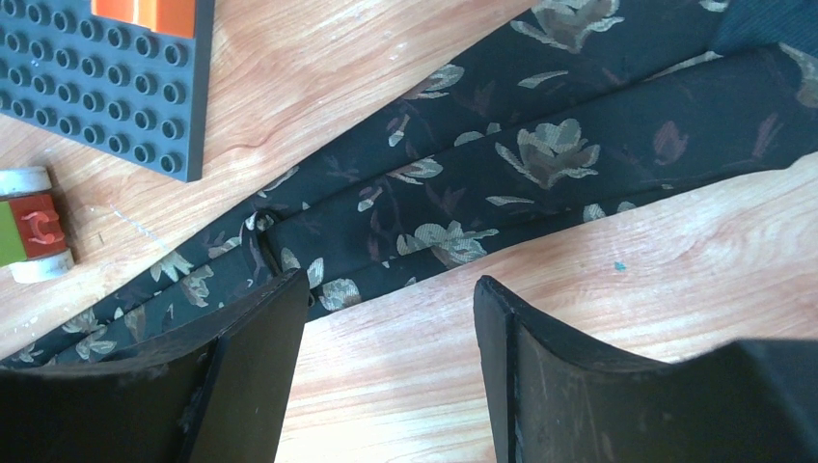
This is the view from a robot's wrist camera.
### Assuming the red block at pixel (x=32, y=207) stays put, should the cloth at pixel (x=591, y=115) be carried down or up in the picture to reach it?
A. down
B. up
A.

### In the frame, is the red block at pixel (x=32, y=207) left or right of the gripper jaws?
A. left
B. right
A.

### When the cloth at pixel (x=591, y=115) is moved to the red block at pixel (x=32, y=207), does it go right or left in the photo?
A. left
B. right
A.

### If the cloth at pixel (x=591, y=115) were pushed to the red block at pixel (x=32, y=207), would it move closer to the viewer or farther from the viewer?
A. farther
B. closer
A.

